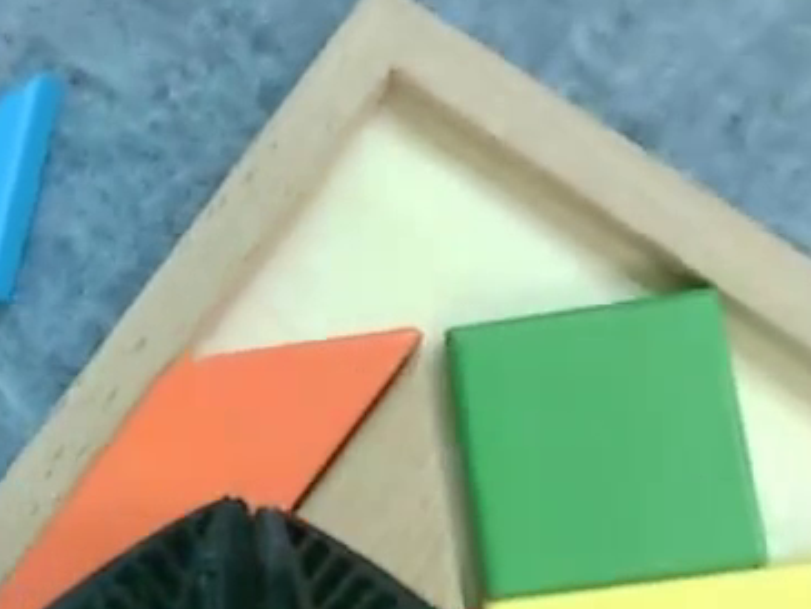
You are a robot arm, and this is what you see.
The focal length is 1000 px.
Which direction, left or right, in the image should the green square be carried to place it onto the orange parallelogram?
Left
If someone blew on the square wooden tray at pixel column 247, row 183 from the side facing away from the middle of the photo, which way would it drift in the image, left or right?
Right
If this photo were mirrored left-to-right, would the orange parallelogram then appear to the left of the green square?
No
